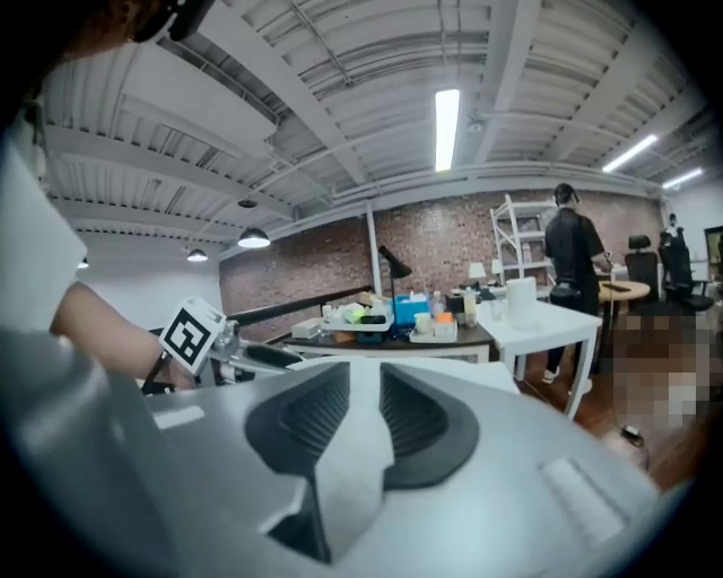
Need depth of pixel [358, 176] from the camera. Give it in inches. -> 95.9 inches
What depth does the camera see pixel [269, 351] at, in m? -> 0.243 metres
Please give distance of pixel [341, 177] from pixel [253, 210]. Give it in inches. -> 87.9 inches
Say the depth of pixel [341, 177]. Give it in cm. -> 276.3 centimetres
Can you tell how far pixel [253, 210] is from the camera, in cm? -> 334.9 centimetres
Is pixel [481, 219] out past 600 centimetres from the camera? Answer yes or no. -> no
